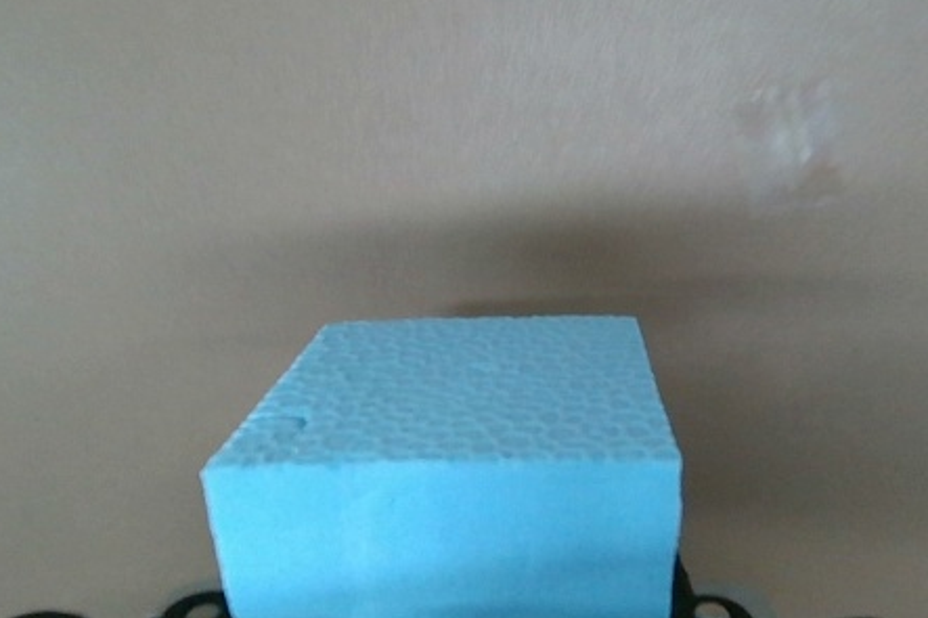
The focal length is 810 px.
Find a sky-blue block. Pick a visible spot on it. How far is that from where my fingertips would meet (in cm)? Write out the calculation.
Where the fingertips would meet: at (481, 536), depth ≈ 16.4 cm
Sky-blue block: at (449, 480), depth ≈ 10.3 cm
Ahead = object depth - fingertip depth = 10.3 - 16.4 = -6.1 cm
Right of the fingertips ≈ 0.0 cm
Down from the fingertips ≈ -3.0 cm
Total distance = √(ahead² + right² + down²) = √((-6.1)² + 0.0² + (-3.0)²) = 6.8 cm
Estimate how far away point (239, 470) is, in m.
0.102
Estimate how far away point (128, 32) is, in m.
0.208
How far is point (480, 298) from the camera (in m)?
0.208
